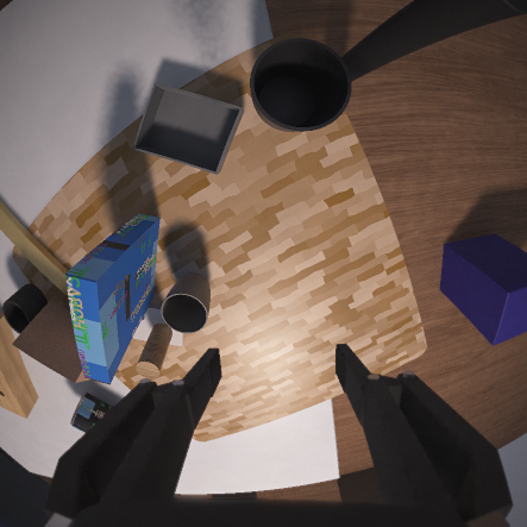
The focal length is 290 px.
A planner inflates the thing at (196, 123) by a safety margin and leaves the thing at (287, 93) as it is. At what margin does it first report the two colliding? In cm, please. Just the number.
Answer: 1
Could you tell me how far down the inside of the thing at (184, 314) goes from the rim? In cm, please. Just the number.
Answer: 5
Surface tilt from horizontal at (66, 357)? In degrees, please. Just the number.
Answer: 90
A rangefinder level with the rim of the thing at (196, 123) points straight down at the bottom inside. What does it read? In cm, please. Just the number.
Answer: 3
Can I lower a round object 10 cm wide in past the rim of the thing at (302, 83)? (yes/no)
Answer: no
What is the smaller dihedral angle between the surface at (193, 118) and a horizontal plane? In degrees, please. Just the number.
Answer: 0
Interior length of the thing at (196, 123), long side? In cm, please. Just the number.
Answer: 8
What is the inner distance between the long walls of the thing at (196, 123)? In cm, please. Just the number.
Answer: 6
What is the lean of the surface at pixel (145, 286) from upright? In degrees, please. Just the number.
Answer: 0
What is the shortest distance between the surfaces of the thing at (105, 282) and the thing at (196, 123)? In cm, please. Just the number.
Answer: 6
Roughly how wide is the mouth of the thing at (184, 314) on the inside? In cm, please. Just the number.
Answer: 4
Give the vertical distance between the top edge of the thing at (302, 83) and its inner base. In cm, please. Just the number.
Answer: 9
